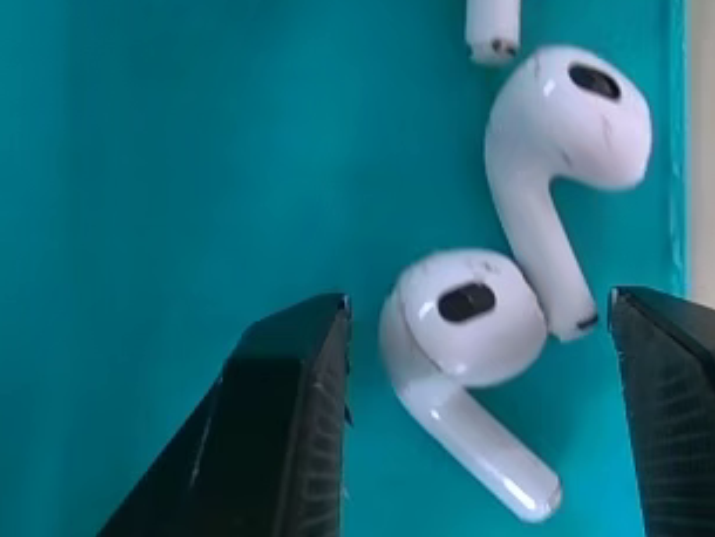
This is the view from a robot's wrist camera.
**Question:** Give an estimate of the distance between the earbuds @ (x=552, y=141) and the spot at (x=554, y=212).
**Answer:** It's about 10 mm.

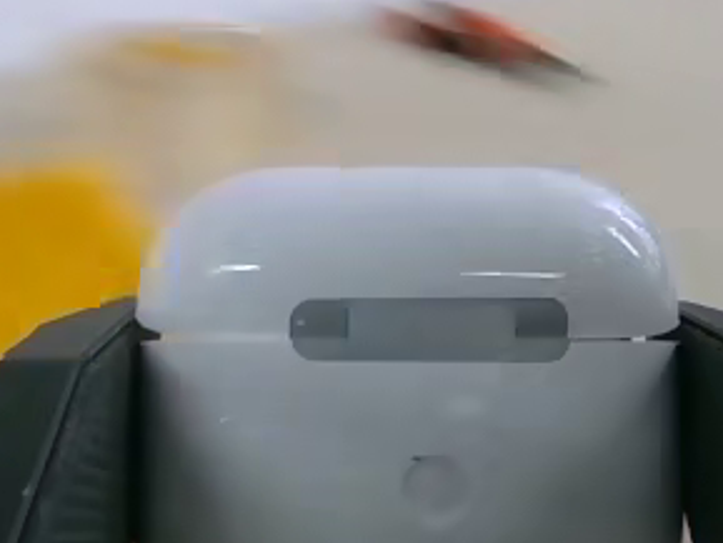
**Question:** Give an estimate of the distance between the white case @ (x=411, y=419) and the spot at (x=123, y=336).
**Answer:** It's about 27 mm.

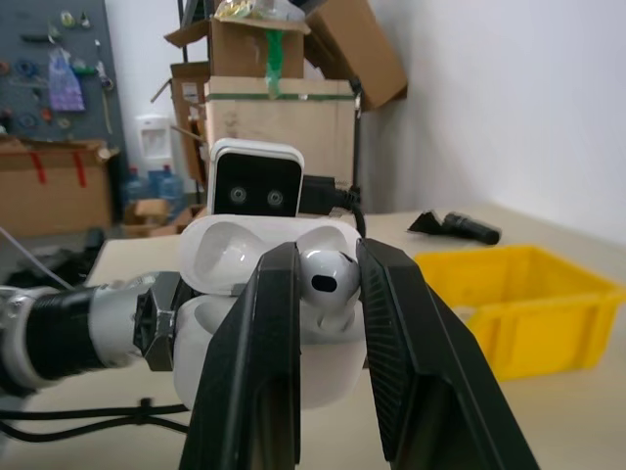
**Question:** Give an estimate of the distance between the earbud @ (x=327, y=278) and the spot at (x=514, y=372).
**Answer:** It's about 311 mm.

